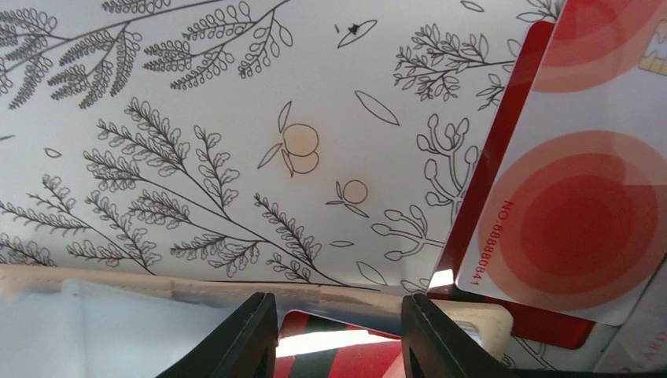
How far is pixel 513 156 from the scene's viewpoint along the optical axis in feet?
0.294

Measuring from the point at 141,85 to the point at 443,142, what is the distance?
80mm

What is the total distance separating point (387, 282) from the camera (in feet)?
0.334

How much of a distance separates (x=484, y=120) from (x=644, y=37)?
0.134 feet

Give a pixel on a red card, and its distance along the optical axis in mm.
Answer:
[338,356], 103 mm

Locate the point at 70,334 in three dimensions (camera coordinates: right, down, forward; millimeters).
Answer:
(-83, 46, 106)

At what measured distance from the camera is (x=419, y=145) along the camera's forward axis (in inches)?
3.54

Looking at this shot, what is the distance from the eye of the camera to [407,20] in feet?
0.268

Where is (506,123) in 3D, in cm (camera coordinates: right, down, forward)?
(4.4, -1.7, 8.8)

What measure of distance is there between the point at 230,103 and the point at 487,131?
67mm

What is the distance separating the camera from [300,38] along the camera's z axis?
3.27 inches

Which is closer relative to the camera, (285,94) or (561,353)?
(285,94)

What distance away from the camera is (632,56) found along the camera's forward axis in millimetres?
82

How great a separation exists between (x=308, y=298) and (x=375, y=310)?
2.0 cm

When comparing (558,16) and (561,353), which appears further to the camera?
(561,353)

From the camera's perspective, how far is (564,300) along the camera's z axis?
0.101 m

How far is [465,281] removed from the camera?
0.328ft
